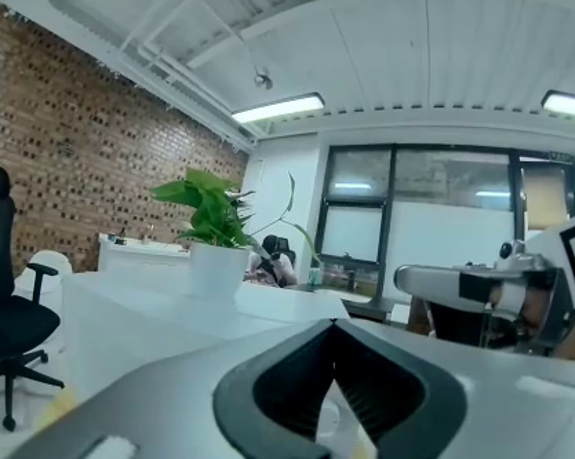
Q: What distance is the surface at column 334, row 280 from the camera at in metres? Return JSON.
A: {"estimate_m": 2.67}
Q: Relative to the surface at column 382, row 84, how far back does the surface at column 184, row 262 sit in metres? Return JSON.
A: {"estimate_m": 0.53}
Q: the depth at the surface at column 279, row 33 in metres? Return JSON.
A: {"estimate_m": 1.51}
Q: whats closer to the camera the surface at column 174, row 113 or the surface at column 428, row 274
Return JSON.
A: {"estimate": "surface at column 428, row 274"}
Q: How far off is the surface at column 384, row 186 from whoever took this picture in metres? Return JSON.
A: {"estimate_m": 2.49}
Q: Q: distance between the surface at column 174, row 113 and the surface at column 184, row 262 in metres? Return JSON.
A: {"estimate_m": 1.80}
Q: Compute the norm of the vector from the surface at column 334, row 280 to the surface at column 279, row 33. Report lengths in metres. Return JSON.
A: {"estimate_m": 2.83}
